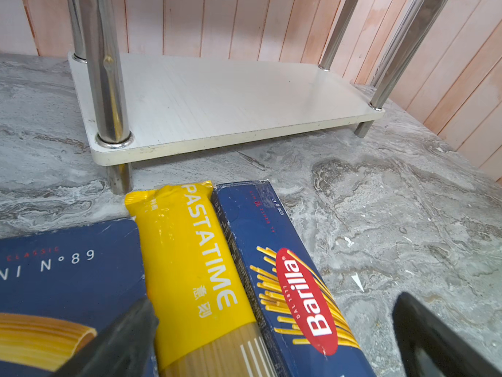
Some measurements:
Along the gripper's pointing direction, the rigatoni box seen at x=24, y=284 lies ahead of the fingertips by 35 mm.
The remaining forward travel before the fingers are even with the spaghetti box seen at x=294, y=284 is 84 mm.
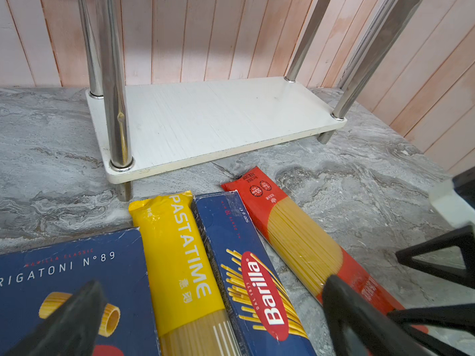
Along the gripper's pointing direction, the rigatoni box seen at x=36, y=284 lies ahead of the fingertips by 62 mm.
